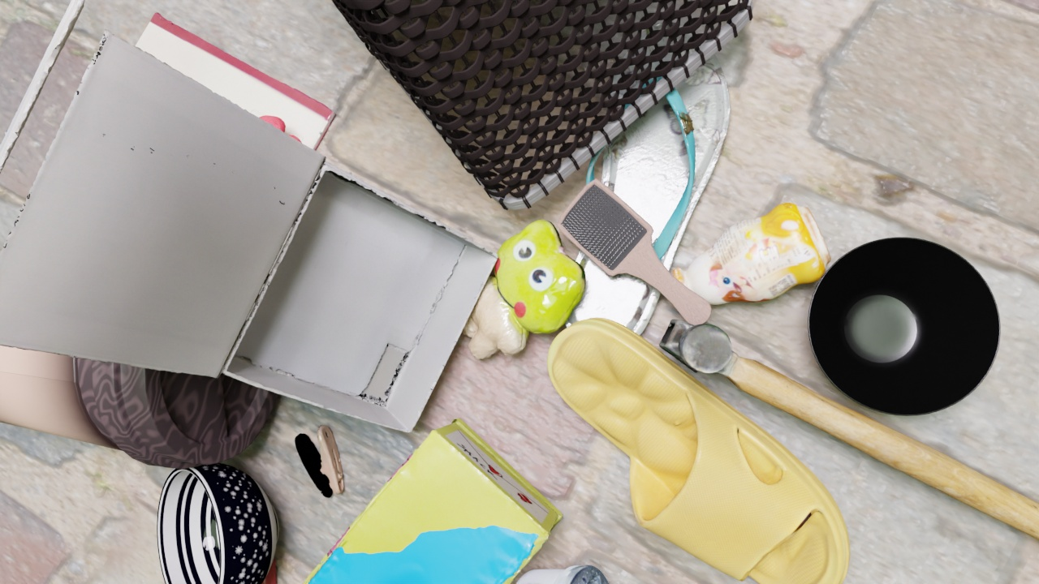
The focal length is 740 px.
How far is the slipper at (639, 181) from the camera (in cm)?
58.1
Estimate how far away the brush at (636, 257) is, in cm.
55.7
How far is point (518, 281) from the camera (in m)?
0.568
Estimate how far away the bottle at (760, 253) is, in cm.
55.8
